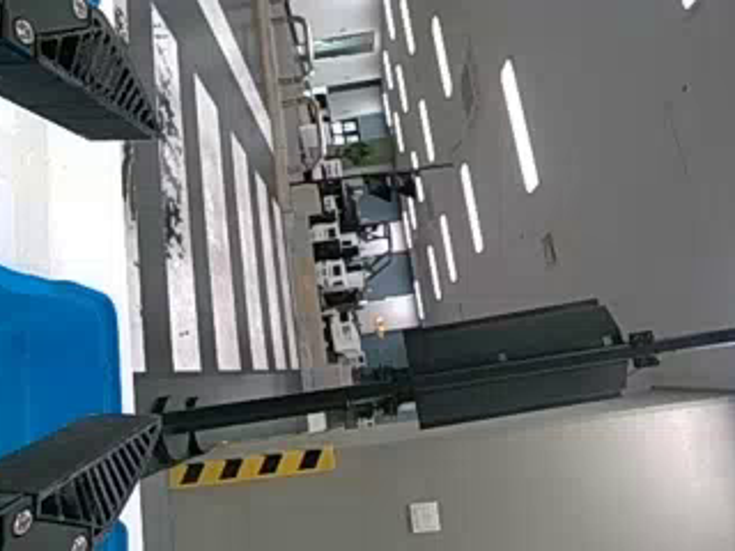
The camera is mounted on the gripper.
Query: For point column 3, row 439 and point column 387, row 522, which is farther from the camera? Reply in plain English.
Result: Looks like point column 387, row 522.
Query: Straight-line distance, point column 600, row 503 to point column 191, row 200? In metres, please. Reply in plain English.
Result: ~2.80 m
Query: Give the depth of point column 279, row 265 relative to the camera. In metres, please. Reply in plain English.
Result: Around 6.13 m.
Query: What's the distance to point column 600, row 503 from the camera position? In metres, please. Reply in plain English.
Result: 2.24 m, roughly.
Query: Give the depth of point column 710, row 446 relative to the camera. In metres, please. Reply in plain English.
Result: Roughly 2.26 m from the viewpoint.
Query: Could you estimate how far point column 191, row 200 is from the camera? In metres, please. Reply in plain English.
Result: Maybe 3.20 m.
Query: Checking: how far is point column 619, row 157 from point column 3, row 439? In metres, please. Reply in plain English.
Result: Around 3.44 m.
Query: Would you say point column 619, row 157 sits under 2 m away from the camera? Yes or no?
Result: No.
